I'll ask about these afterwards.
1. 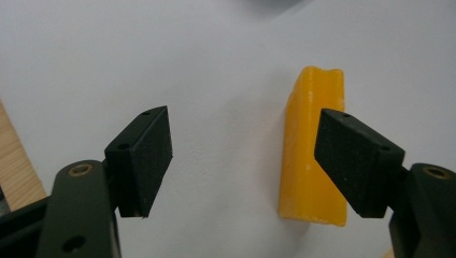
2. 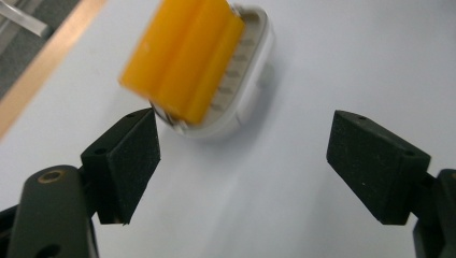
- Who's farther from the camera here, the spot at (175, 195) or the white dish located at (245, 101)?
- the spot at (175, 195)
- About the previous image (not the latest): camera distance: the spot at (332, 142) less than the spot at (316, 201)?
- yes
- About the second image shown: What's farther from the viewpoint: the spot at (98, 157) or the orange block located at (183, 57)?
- the orange block located at (183, 57)
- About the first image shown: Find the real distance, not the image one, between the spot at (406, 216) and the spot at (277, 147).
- 0.153 meters
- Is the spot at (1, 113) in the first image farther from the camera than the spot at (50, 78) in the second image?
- no
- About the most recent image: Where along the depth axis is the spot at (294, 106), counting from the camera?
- 0.230 meters
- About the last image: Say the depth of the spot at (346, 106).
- 0.224 meters
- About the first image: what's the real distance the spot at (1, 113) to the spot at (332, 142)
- 0.295 meters
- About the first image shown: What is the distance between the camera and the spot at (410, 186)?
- 0.066 meters
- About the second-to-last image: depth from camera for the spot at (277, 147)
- 0.219 meters
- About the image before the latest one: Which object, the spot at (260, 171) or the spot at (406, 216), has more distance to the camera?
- the spot at (260, 171)
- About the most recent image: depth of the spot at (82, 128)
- 0.258 meters
